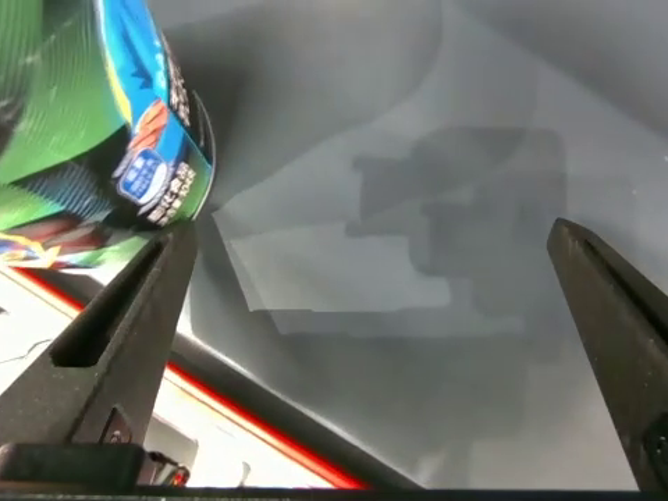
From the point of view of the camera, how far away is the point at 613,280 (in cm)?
9.8

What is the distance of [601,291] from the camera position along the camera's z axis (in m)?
0.100

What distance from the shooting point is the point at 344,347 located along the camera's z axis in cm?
13.7

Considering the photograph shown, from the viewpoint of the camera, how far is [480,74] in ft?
0.505

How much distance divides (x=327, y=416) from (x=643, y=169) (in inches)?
5.26

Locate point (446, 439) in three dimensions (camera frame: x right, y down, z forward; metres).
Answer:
(0.033, 0.056, 0.137)

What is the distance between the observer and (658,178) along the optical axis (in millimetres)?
156

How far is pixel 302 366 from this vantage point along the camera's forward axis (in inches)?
5.35

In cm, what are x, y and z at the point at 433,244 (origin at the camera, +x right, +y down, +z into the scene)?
(3.1, -0.2, 14.4)

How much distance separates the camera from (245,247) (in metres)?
0.138

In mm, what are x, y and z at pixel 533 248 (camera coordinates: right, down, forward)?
(64, -1, 148)

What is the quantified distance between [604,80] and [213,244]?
14.4 cm

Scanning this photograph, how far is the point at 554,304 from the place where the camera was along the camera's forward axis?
14.6cm

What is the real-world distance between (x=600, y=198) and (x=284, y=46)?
115 millimetres

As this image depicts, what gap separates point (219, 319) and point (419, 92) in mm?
96

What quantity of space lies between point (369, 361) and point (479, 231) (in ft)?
0.176

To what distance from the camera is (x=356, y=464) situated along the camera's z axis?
0.445 feet

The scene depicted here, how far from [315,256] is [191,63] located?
0.072m
